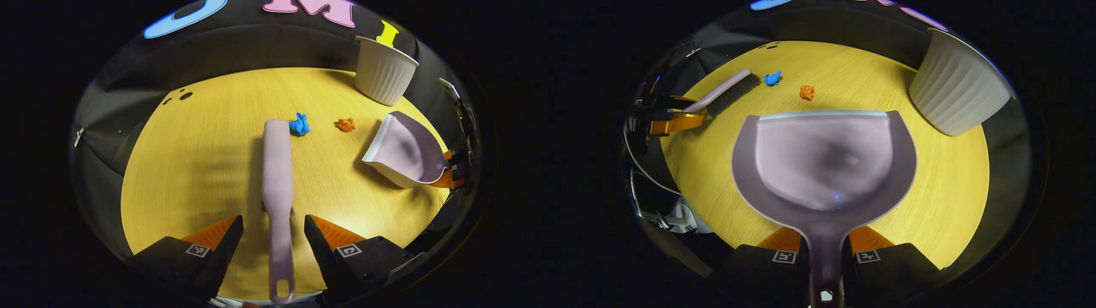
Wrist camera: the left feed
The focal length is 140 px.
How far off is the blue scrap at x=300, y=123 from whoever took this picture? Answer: 23.2cm
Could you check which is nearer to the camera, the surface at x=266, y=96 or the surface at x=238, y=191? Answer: the surface at x=238, y=191
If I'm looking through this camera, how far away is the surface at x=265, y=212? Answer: 16.5cm
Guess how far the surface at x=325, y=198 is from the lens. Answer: 17.2cm
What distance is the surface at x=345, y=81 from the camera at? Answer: 40.0cm
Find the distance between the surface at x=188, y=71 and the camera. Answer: 33.1cm
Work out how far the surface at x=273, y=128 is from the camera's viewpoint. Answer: 17.2cm
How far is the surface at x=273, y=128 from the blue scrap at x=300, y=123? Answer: 8.1cm
